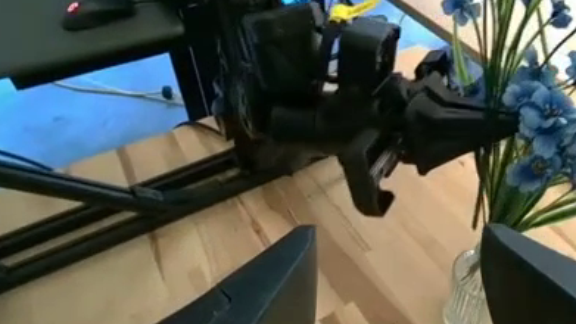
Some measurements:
[request] Quick one: pixel (435, 12) or pixel (503, 74), which is farther out from the camera?
(a) pixel (503, 74)
(b) pixel (435, 12)
[reply] (b) pixel (435, 12)
[request] Quick one: pixel (358, 195) or pixel (184, 282), which is farther out from the camera?
(a) pixel (184, 282)
(b) pixel (358, 195)
[reply] (a) pixel (184, 282)
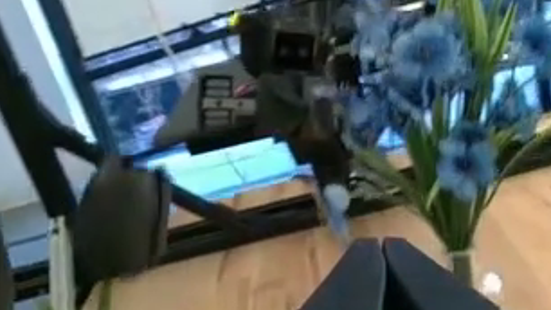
[request] Quick one: pixel (166, 18) or pixel (159, 229), which is farther out from the camera?
(a) pixel (166, 18)
(b) pixel (159, 229)
[reply] (a) pixel (166, 18)
[request] Quick one: pixel (326, 227) or pixel (18, 211), which is farther out from the camera?
(a) pixel (18, 211)
(b) pixel (326, 227)
[reply] (a) pixel (18, 211)
